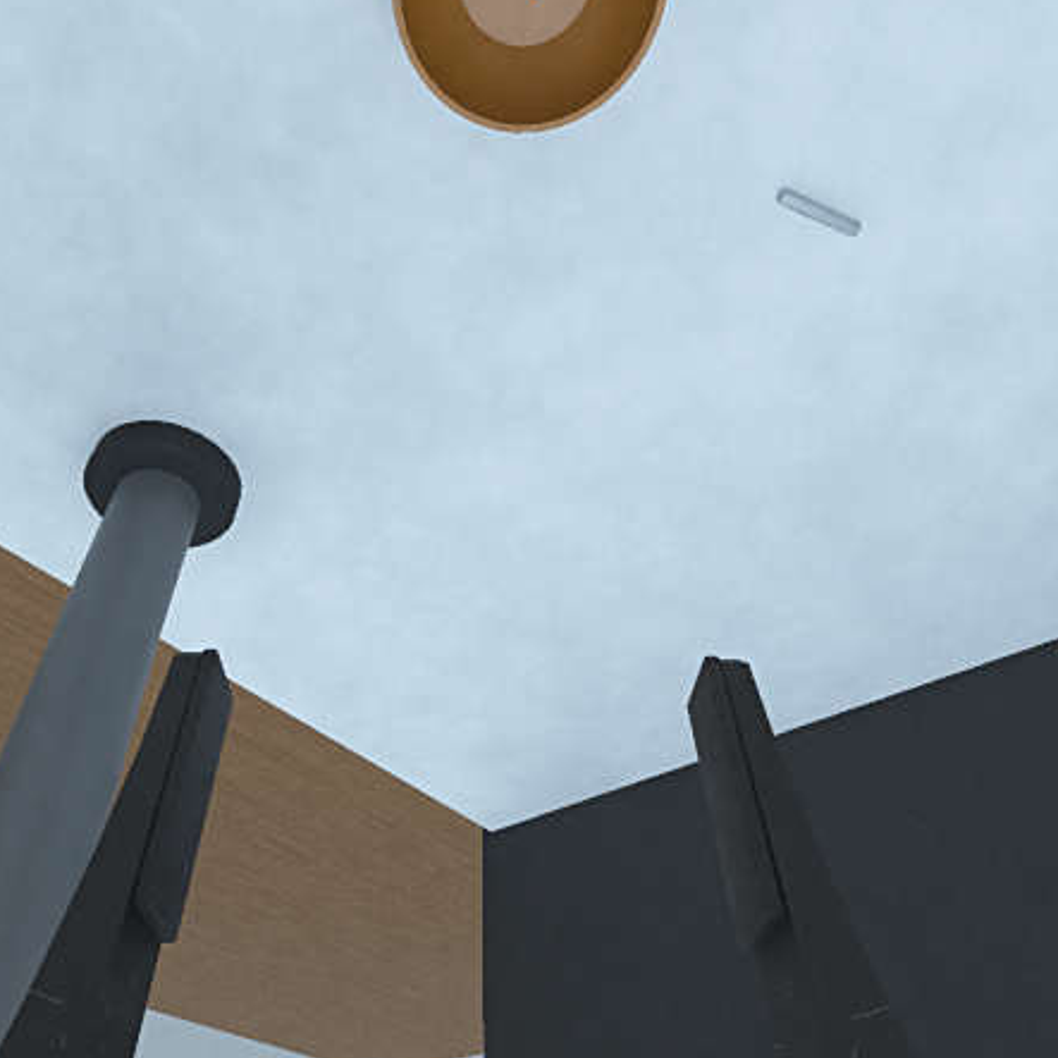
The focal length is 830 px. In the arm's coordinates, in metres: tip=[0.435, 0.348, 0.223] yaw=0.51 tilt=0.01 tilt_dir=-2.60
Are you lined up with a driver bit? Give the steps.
Driver bit: at (817, 211)
Going straight down, the gripper lands at: (469, 93)
Gap right in the picture ≈ 0.158 m
Gap up in the picture ≈ -0.055 m
Picture right, in the arm's axes = (cos(yaw), sin(yaw)) = (cos(0.51), sin(0.51)) = (0.873, 0.488)
Picture up, in the arm's axes = (-sin(yaw), cos(yaw)) = (-0.488, 0.873)
Move = gap right * picture right + gap up * picture up = 0.158 * (0.873, 0.488) + (-0.055) * (-0.488, 0.873) = (0.165, 0.029) m
New position = tip + move = (0.435, 0.348) + (0.165, 0.029) = (0.600, 0.377) m
Distance to move = sqrt(0.165^2 + 0.029^2) = 0.168 m
Lined up (within 0.02 m)? 0.168 >= 0.02, so no
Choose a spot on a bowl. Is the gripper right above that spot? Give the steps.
Bowl: at (512, 34)
Going straight down, the gripper lands at: (469, 93)
Gap right in the picture ≈ 0.016 m
Gap up in the picture ≈ 0.016 m
Picture right, in the arm's axes = (cos(yaw), sin(yaw)) = (cos(0.51), sin(0.51)) = (0.873, 0.488)
Picture up, in the arm's axes = (-sin(yaw), cos(yaw)) = (-0.488, 0.873)
Move = gap right * picture right + gap up * picture up = 0.016 * (0.873, 0.488) + 0.016 * (-0.488, 0.873) = (0.006, 0.022) m
New position = tip + move = (0.435, 0.348) + (0.006, 0.022) = (0.441, 0.370) m
Distance to move = sqrt(0.006^2 + 0.022^2) = 0.023 m
Lined up (within 0.02 m)? 0.023 >= 0.02, so no
